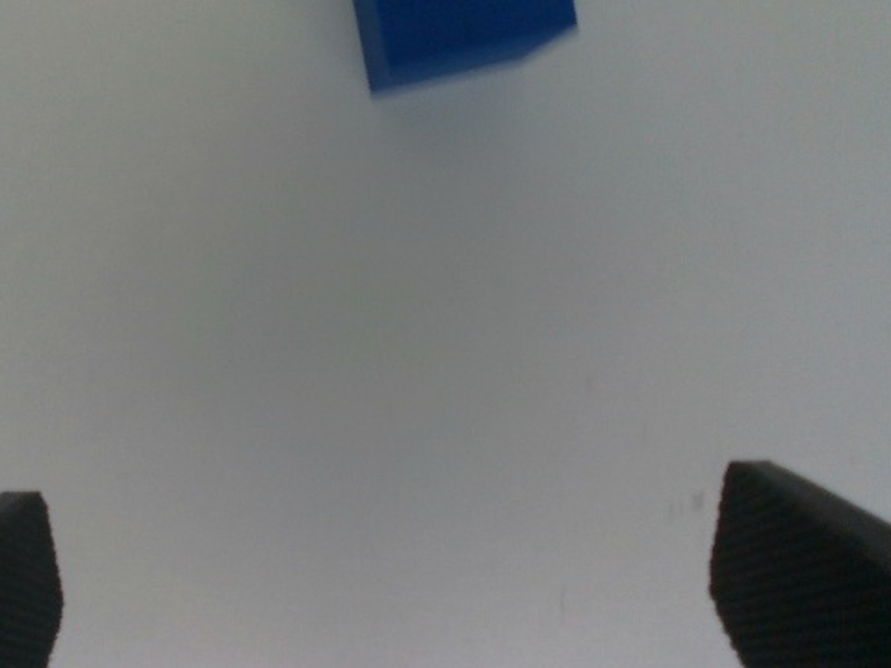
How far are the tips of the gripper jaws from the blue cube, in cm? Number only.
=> 14.3
